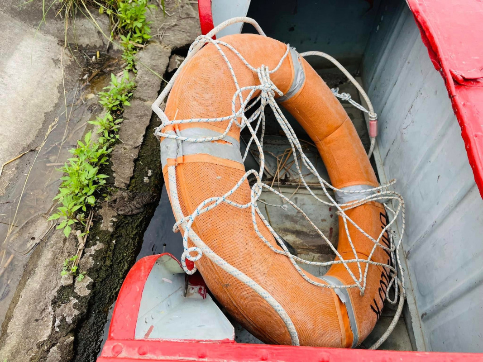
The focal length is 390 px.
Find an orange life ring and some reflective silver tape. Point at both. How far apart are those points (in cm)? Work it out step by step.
Orange life ring: at (236, 224), depth ≈ 76.8 cm
Reflective silver tape: at (199, 147), depth ≈ 77.2 cm
Difference across the image ≈ 16.9 cm
Depth difference = 77.2 − 76.8 = 0.4 cm
Distance = √(difference across the image² + depth difference²) = √(16.9² + 0.4²) = 16.9 cm
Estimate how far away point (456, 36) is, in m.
0.828
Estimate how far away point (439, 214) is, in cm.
90.7
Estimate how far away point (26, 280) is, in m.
0.952
